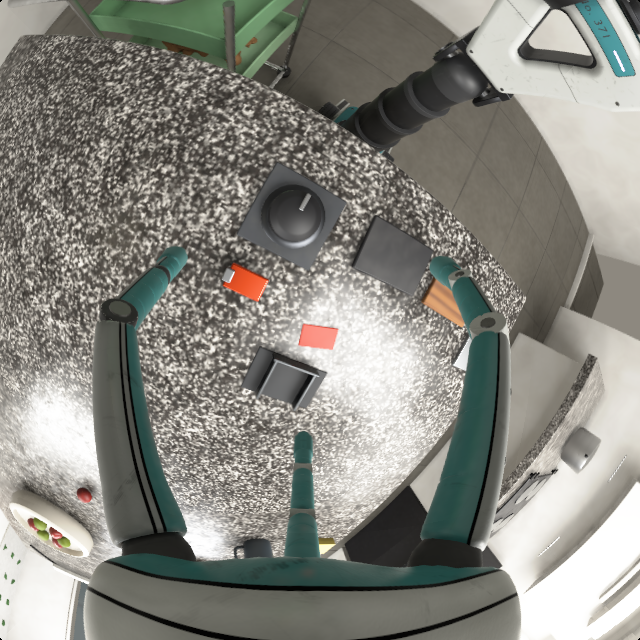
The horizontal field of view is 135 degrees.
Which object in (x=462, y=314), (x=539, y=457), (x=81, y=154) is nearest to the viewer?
(x=462, y=314)

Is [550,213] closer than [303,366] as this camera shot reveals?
No

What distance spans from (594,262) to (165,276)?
14.336 feet

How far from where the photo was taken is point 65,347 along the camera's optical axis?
1.169ft

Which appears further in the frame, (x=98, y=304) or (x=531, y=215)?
(x=531, y=215)

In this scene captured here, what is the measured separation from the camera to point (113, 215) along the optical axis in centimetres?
32.1

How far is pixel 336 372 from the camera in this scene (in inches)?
20.31

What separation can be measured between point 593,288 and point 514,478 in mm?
3153

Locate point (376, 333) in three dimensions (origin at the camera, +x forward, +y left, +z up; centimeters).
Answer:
(51.0, -10.8, -2.6)

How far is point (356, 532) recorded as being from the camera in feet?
8.39

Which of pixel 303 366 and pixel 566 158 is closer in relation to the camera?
pixel 303 366

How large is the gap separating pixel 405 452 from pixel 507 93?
850 mm

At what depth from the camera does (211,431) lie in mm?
492

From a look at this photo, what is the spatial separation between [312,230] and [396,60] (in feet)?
5.50

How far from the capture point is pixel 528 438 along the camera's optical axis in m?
1.58

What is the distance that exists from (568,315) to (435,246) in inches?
115.39

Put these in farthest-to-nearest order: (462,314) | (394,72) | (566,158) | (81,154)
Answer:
(566,158)
(394,72)
(81,154)
(462,314)

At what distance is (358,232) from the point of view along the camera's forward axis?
1.429 ft

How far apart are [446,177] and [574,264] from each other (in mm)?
2219

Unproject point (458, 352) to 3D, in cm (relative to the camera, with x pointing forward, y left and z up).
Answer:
(58.2, -32.7, -7.7)

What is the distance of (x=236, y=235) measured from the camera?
0.39 m

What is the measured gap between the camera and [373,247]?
43.8cm

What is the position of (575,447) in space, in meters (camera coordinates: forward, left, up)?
(1.254, -1.958, -0.977)
